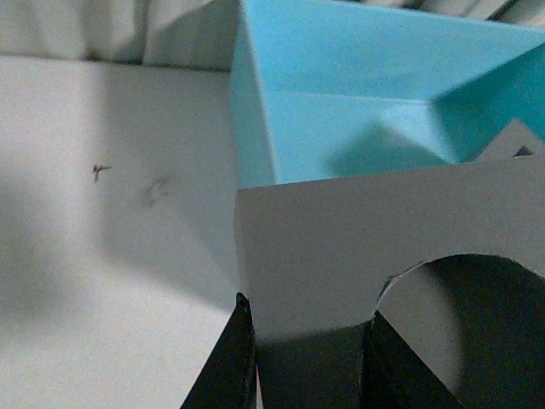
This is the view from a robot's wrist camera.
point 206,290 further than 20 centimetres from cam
Yes.
